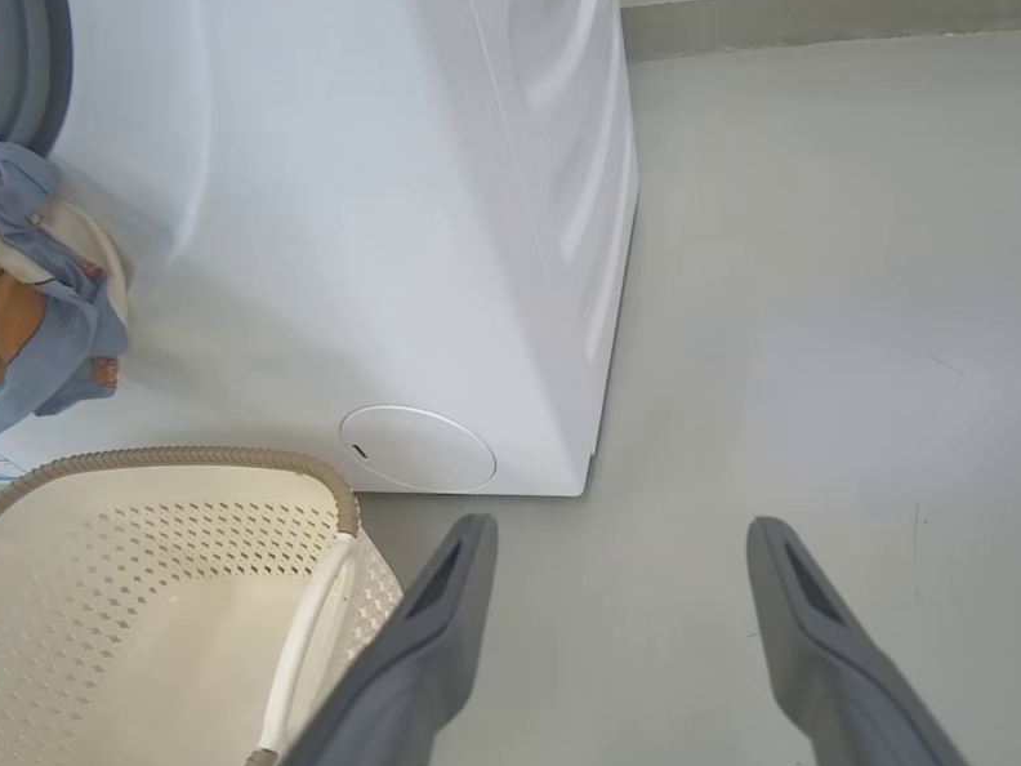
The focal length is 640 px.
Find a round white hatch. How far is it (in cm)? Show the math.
Position in the image: (419, 448)
Endpoints: (345, 445), (493, 453)
Span in the image = √((493 − 345)² + (453 − 445)²) = 148 px
Real span ≈ 10.7 cm
Depth = focal length × real span / span in the image = 640 × 10.7 / 148 = 46.3 cm
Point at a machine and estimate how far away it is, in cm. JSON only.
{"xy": [359, 223], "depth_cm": 29.5}
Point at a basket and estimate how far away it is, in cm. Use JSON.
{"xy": [163, 461], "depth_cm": 40.6}
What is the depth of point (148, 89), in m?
0.267
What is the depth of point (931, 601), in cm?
40.5
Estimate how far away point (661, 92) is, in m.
0.882
